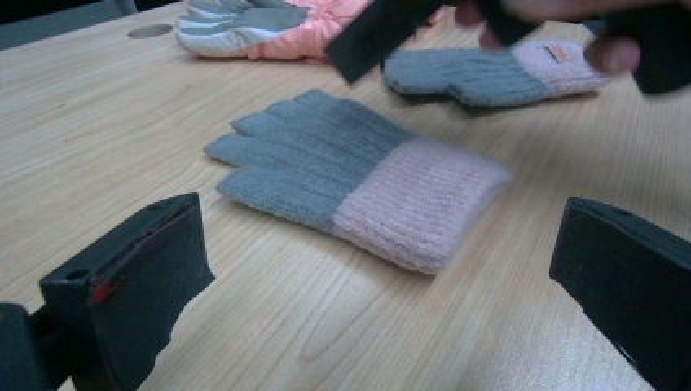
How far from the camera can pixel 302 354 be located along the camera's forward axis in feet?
0.409

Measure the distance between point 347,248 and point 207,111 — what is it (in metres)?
0.166

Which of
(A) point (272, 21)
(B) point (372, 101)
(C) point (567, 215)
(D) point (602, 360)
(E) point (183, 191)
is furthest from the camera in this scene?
(A) point (272, 21)

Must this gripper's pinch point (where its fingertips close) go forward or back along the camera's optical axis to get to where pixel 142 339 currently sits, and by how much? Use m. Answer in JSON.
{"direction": "back", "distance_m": 0.049}

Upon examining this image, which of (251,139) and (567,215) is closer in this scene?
(567,215)

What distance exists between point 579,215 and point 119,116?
28.9 cm

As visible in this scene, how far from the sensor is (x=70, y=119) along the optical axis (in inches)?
10.14

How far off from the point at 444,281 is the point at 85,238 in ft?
0.551

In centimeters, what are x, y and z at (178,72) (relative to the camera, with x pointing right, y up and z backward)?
(-14.9, 11.0, -31.4)

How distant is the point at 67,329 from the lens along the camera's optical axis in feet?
0.179

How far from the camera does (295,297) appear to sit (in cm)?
14.2

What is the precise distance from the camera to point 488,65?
0.272 m

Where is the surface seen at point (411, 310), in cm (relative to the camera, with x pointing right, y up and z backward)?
(2.5, -4.4, -13.6)

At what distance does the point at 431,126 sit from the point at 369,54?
0.292ft

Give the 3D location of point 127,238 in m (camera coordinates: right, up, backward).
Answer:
(-0.040, -0.008, -0.065)

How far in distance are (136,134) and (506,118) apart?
251 mm

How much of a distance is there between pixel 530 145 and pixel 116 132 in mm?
271

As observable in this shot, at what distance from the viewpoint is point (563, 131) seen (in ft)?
0.735

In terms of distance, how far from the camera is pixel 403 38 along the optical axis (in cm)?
15.2

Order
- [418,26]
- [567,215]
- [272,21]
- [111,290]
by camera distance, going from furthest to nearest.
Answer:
[272,21] → [418,26] → [567,215] → [111,290]

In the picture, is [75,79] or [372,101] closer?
[372,101]

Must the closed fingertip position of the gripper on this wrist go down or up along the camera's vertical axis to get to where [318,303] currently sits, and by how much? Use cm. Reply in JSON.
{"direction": "down", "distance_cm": 3.5}

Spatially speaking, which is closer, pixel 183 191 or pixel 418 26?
pixel 418 26

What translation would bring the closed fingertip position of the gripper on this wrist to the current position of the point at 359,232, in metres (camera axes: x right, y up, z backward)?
(-0.004, -0.008, -0.039)

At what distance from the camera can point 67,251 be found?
0.535 ft

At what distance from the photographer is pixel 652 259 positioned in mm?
64

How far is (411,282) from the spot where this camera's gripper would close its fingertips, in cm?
4.6
